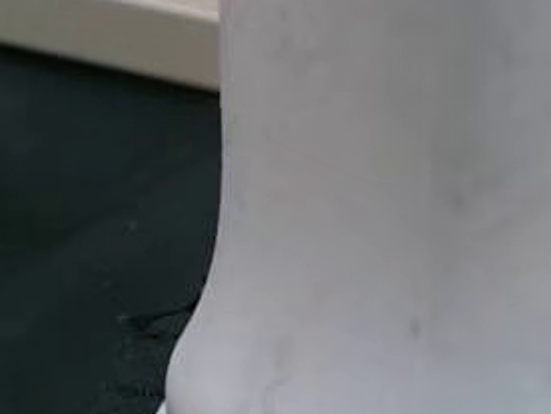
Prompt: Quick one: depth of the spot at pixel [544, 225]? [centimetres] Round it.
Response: 5 cm.

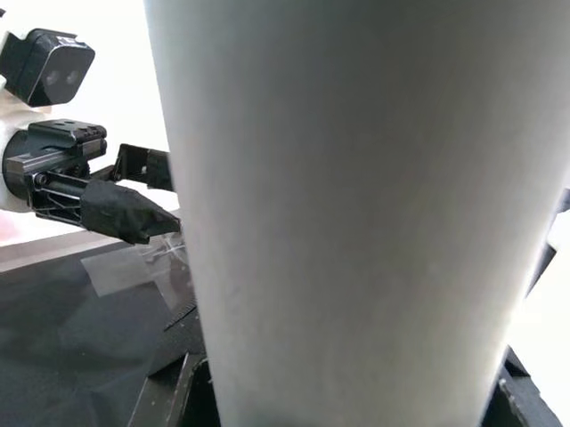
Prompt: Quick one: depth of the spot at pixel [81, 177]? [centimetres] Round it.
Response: 21 cm.

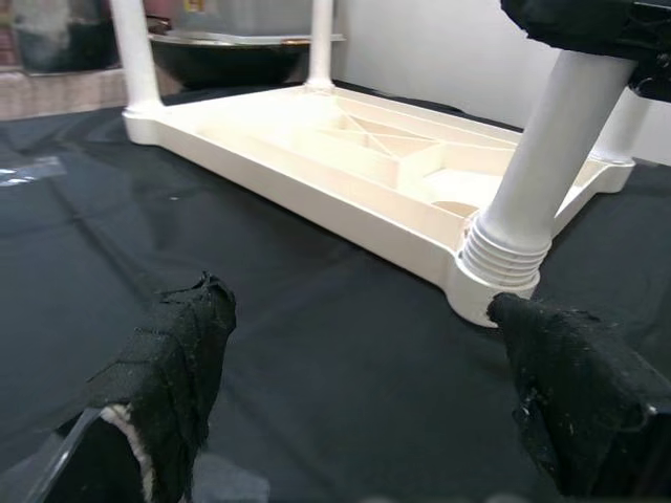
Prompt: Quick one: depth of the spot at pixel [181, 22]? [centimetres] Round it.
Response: 84 cm.

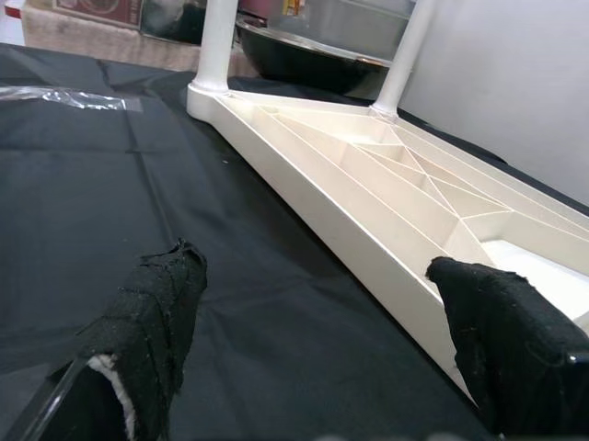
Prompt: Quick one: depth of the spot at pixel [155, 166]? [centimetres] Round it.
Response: 33 cm.

